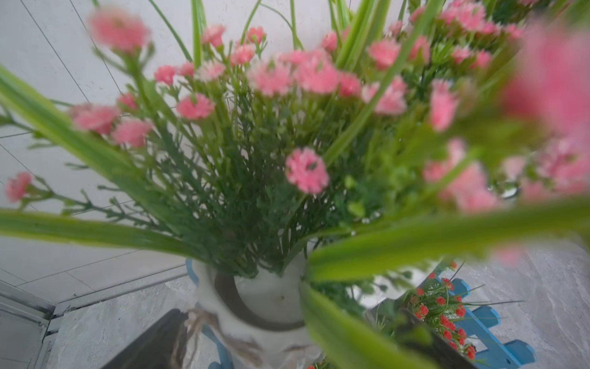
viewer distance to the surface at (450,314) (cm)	26.4
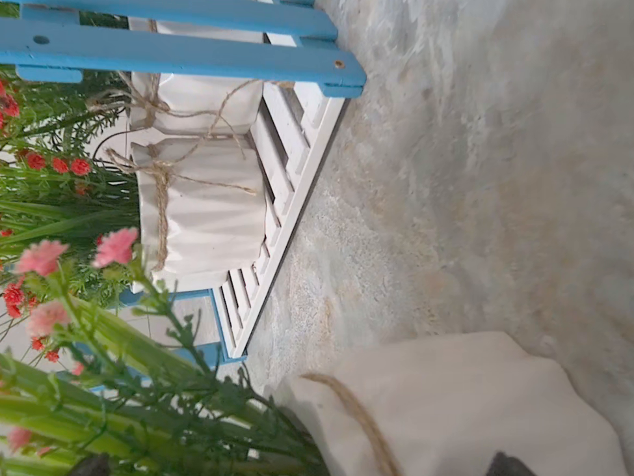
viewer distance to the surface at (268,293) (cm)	36.2
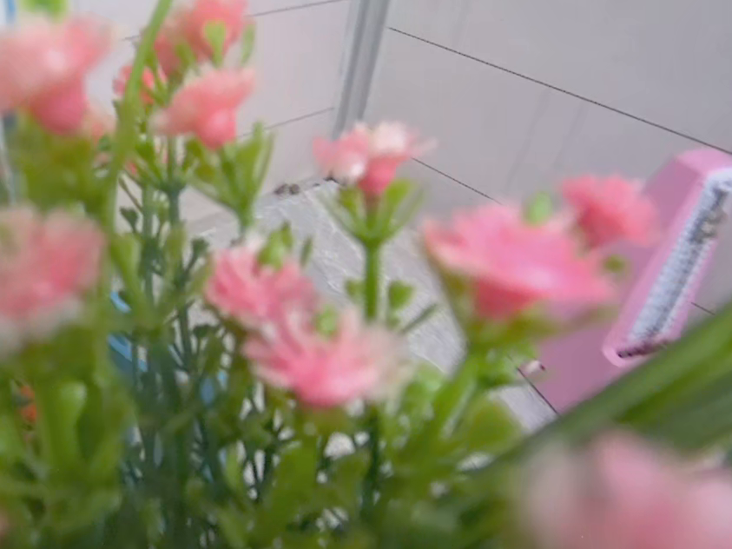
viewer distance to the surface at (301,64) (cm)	67.0
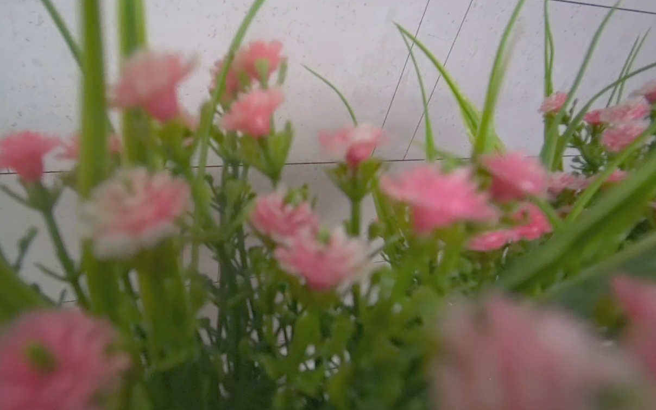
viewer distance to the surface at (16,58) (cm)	20.8
